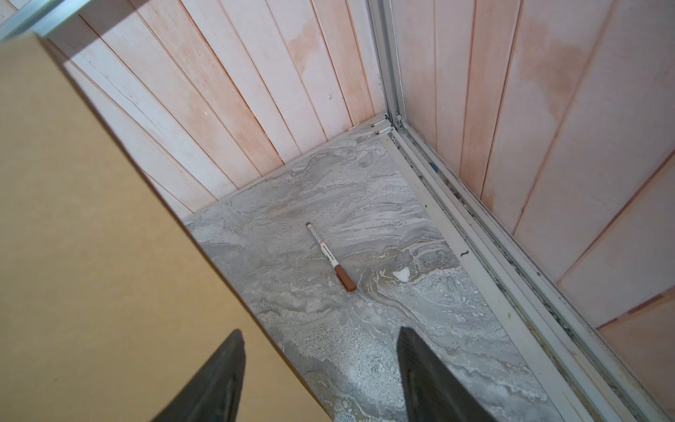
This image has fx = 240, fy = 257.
Distance from the end of the fingers to the brown-capped marker near 330,256, please. A rough figure will do. Reply in plain English.
The brown-capped marker near 330,256 lies roughly 27 cm from the fingertips.
